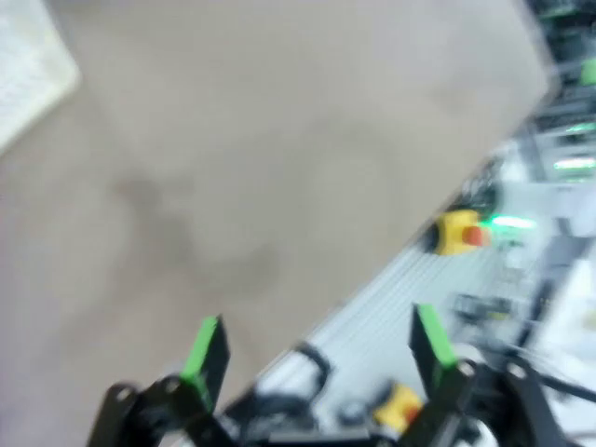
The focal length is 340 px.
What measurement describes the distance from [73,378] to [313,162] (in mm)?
340

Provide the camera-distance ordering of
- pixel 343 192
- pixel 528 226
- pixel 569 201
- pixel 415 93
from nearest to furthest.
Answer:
1. pixel 343 192
2. pixel 415 93
3. pixel 569 201
4. pixel 528 226

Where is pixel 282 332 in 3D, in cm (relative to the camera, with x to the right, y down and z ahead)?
(-1.9, 11.3, 35.6)

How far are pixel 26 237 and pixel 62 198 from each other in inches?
2.07

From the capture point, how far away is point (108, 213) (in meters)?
0.27

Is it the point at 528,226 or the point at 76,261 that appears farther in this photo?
the point at 528,226

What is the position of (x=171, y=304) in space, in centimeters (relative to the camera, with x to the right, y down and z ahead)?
(-12.4, 7.2, 30.3)

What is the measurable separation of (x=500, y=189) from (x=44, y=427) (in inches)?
35.59

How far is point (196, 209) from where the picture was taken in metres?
0.31

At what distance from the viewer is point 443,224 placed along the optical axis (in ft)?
1.88

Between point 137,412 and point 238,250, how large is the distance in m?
0.24

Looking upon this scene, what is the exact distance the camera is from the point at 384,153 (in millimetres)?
393

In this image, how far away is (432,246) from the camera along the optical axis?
2.068 ft

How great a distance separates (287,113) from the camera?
33.7 centimetres

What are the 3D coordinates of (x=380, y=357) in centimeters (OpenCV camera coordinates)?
(15.3, 24.5, 60.0)

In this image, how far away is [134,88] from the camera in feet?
0.89

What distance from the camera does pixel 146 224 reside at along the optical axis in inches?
11.37

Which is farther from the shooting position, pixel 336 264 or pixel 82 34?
pixel 336 264

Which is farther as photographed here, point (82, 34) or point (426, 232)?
point (426, 232)

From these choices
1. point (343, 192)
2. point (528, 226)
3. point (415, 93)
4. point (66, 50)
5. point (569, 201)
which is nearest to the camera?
point (66, 50)

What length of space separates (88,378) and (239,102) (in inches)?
12.49

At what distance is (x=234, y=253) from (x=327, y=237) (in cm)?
10.5

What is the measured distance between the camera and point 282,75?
1.085 feet
